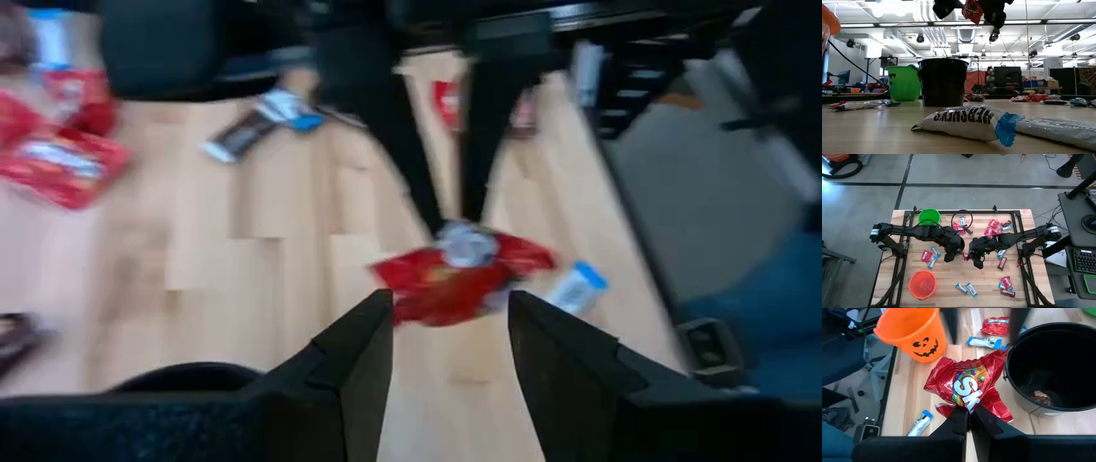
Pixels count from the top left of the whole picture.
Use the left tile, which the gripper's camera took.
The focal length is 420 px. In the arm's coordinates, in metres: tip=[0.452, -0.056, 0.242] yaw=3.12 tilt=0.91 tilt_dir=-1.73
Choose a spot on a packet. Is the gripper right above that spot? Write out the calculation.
Packet: at (464, 272)
Going straight down, the gripper lands at: (442, 322)
Offset right in the image ≈ 0.007 m
Offset up in the image ≈ 0.015 m
Image right, in the arm's axes = (cos(yaw), sin(yaw)) = (cos(3.12), sin(3.12)) = (-1.000, 0.022)
Image up, in the arm's axes = (-sin(yaw), cos(yaw)) = (-0.022, -1.000)
Move = offset right × image right + offset up × image up = 0.007 × (-1.000, 0.022) + 0.015 × (-0.022, -1.000) = (-0.007, -0.015) m
New position = tip + move = (0.452, -0.056) + (-0.007, -0.015) = (0.445, -0.071) m
Distance to move = √((-0.007)² + (-0.015)²) = 0.017 m
Lined up (within 0.02 m)? 0.017 < 0.02, so yes
